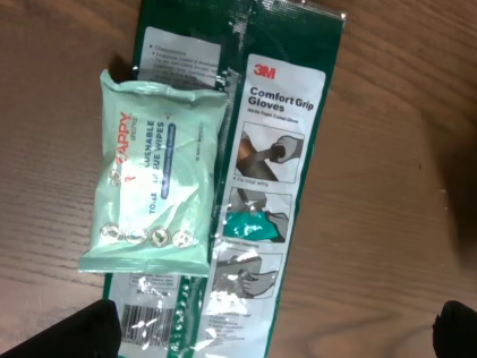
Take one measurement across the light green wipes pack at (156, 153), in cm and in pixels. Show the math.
Physical span ≈ 12.4 cm
Endpoints: (143, 271), (165, 85)
Span in the image = √((165 − 143)² + (271 − 85)²) = 187 px
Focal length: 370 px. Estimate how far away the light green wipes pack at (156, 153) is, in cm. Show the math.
Distance = focal length × physical span / span in the image = 370 × 12.4 / 187 = 24.5 cm
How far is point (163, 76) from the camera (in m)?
0.242
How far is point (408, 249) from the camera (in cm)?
34.5
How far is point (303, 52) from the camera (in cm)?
26.3
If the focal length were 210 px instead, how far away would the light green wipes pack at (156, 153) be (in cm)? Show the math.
Distance = focal length × physical span / span in the image = 210 × 12.4 / 187 = 13.9 cm
